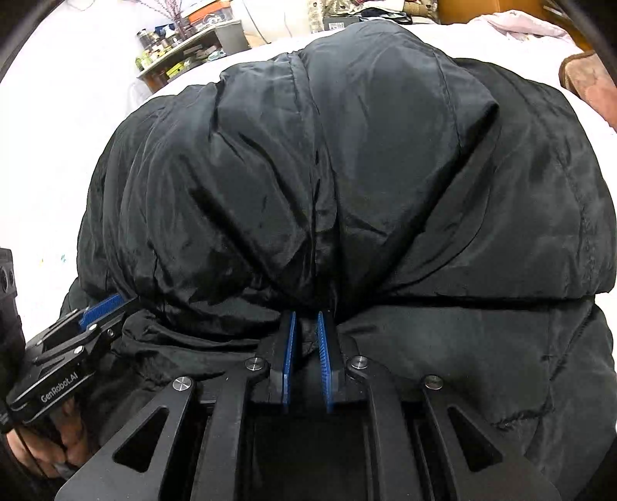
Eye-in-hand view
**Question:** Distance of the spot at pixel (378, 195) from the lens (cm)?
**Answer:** About 9.3 centimeters from the camera.

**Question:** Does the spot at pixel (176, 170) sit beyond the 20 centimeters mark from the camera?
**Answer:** No

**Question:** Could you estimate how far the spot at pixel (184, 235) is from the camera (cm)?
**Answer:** The camera is 9.7 centimeters from the spot at pixel (184, 235).

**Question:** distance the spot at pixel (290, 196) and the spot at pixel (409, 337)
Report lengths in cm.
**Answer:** The distance is about 7.4 centimeters.

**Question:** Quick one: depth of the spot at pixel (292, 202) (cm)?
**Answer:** Looks like 9.6 centimeters.

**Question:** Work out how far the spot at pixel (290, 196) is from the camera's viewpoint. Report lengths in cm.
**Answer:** 9.6 centimeters, roughly.

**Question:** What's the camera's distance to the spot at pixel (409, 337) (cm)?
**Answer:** Roughly 8.1 centimeters from the viewpoint.

